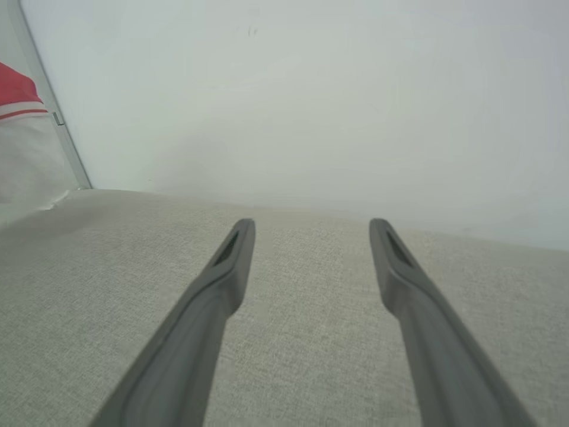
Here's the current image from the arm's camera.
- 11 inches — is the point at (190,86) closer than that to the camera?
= no
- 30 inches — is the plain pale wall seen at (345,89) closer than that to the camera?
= yes
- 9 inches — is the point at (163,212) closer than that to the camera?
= no
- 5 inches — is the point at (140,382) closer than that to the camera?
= yes
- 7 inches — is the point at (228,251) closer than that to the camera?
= yes
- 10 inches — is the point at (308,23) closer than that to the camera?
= no
